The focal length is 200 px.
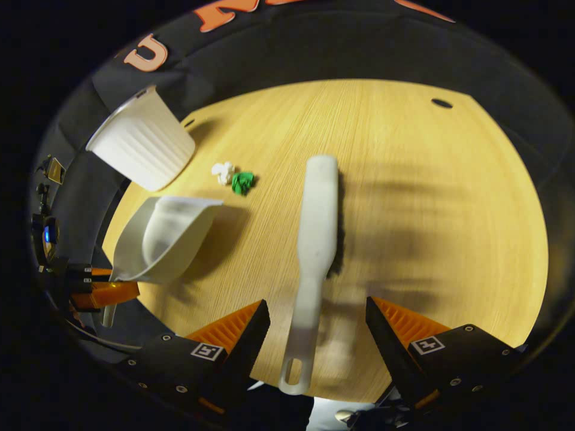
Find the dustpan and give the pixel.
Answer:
(162, 239)

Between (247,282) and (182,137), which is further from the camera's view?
(182,137)

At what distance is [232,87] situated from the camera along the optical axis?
0.435m

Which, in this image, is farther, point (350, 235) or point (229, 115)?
point (229, 115)

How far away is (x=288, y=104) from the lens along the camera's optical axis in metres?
0.354

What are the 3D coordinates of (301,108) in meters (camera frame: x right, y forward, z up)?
(0.022, 0.329, 0.245)

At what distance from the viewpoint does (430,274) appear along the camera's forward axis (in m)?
0.136

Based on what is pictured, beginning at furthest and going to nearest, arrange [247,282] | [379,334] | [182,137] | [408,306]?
[182,137] > [247,282] > [408,306] > [379,334]

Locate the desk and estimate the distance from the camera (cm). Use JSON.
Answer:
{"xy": [434, 209], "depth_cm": 16.1}

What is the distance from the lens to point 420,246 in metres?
0.152

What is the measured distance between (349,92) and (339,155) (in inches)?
9.14

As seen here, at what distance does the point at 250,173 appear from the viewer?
248 millimetres

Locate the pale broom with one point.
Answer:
[317, 227]

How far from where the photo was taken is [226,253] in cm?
22.0

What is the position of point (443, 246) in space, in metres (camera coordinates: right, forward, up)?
(0.154, 0.142, -0.035)

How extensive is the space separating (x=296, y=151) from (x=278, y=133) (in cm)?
7.8

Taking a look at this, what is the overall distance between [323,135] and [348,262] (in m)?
0.211

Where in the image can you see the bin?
(141, 147)

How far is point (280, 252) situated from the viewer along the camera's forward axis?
7.78 inches

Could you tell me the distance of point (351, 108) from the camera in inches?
11.10

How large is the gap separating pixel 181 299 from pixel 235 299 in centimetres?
9.6
